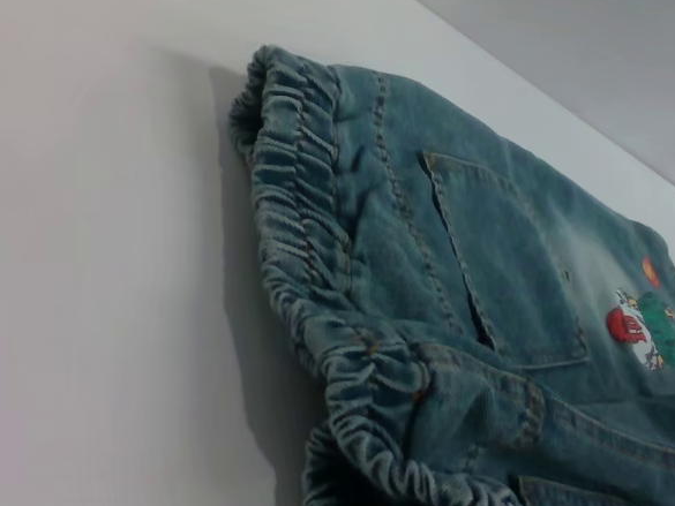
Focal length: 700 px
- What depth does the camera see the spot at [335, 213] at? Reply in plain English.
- 29.0 centimetres or so.
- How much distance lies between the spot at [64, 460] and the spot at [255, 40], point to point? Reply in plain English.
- 22.3 centimetres
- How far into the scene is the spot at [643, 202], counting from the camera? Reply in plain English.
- The spot at [643, 202] sits about 70.1 centimetres away.
